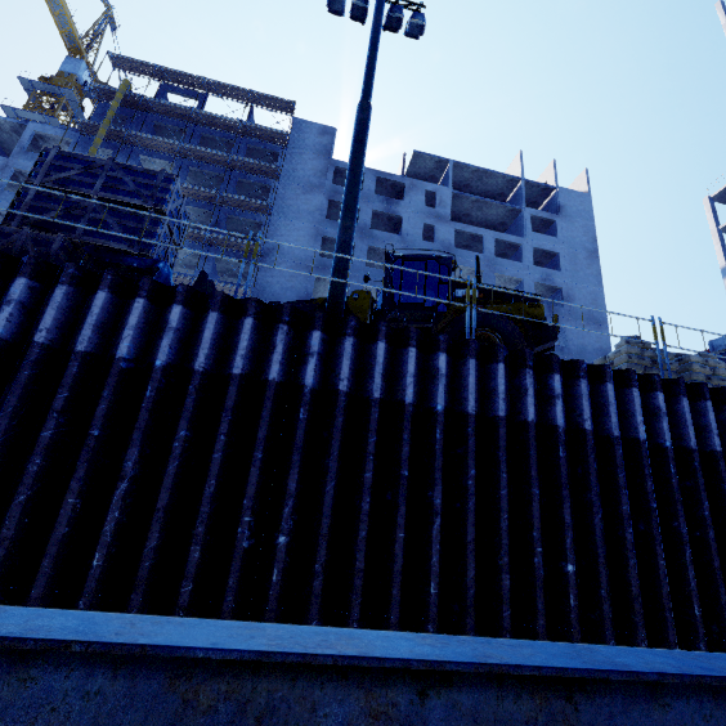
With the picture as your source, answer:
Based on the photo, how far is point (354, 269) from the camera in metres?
34.8

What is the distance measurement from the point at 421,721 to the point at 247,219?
37124 mm

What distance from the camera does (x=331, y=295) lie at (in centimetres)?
731

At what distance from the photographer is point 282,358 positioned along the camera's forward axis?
5977mm

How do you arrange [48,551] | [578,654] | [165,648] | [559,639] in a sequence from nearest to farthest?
[165,648] < [578,654] < [48,551] < [559,639]

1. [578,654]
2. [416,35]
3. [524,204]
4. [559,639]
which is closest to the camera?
[578,654]

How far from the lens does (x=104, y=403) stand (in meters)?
5.29

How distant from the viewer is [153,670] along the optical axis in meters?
1.20

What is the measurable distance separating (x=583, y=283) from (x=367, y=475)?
40997 mm

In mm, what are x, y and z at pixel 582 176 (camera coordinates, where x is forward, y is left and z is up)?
(45825, -24793, 21024)

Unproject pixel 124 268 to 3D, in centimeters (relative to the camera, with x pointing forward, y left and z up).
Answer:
(705, 404, 162)

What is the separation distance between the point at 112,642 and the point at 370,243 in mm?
36769

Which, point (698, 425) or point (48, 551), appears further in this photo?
point (698, 425)

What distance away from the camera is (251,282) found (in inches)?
1207

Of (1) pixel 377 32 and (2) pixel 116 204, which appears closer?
(2) pixel 116 204

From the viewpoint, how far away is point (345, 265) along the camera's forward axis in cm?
756

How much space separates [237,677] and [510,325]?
361 inches

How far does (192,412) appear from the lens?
5.47 metres

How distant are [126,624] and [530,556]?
18.8ft

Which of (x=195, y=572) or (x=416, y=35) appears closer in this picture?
(x=195, y=572)

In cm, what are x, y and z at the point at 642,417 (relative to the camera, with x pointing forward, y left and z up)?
(695, -478, -92)

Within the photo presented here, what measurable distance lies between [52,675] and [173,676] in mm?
315

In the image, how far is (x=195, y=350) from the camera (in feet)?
19.1
